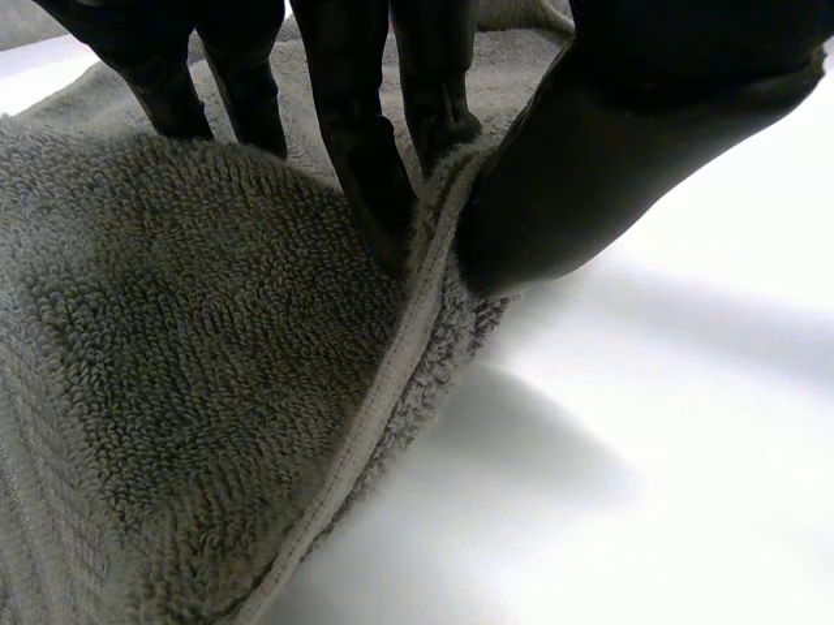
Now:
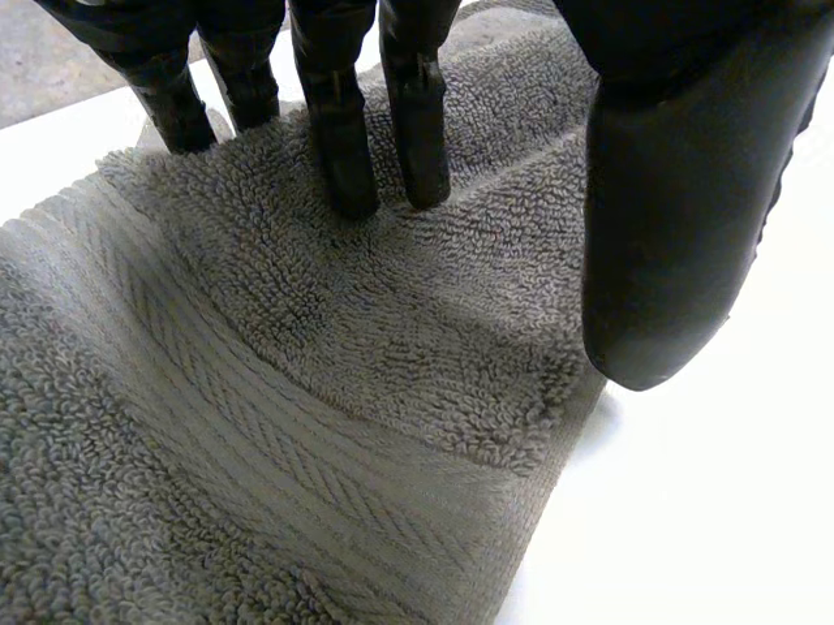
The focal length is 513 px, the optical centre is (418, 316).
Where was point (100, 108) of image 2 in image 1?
out of view
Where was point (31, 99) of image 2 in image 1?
out of view
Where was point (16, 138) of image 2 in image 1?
out of view
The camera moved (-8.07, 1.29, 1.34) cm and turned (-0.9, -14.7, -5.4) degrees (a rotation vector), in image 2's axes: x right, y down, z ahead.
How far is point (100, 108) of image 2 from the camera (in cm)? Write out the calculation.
Match in image 1: out of view, so can't triangulate
Depth ≈ 51.7 cm
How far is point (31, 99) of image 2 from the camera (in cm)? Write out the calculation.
Match in image 1: out of view, so can't triangulate
Depth ≈ 53.9 cm
